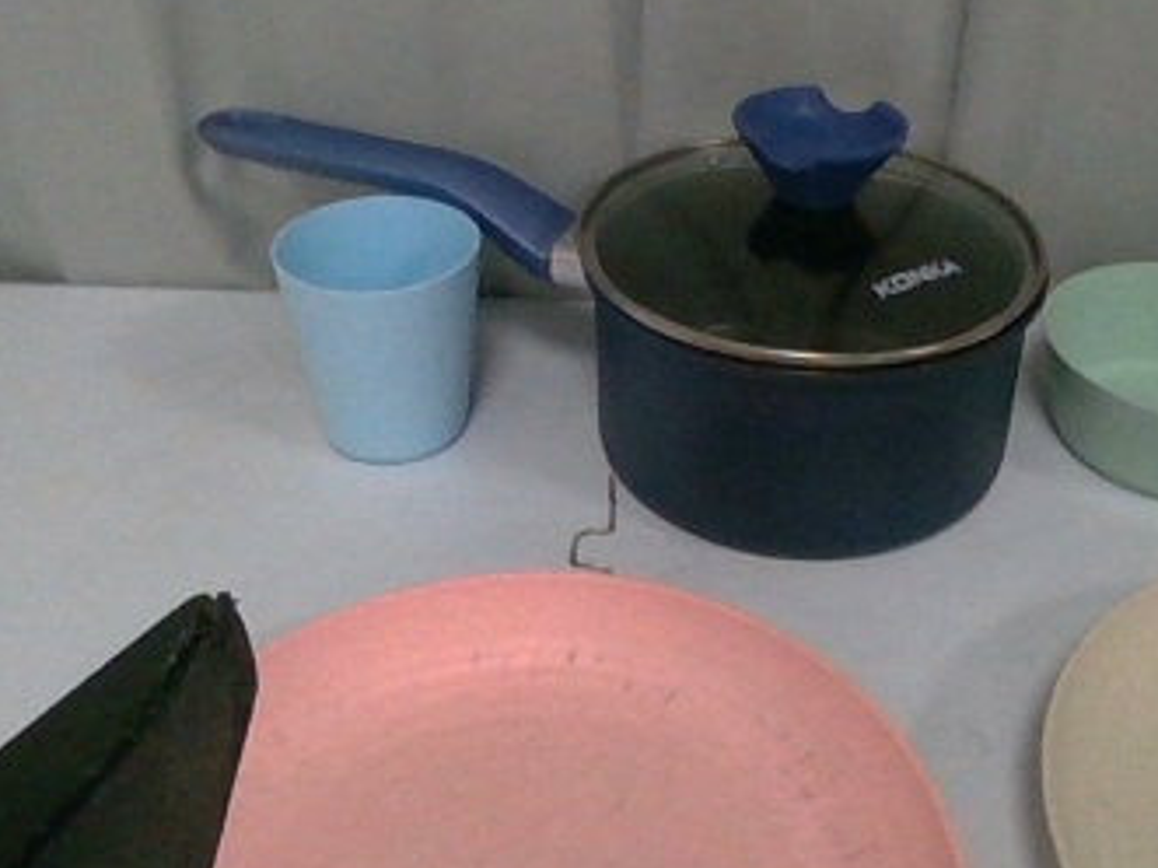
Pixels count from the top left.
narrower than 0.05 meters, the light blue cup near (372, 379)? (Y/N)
N
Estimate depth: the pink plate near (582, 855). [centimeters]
38.7 centimeters
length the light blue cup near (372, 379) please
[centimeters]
10.3 centimeters
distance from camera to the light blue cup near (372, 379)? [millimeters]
519 millimeters
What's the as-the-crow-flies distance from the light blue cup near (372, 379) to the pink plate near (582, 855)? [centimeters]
20.2 centimeters
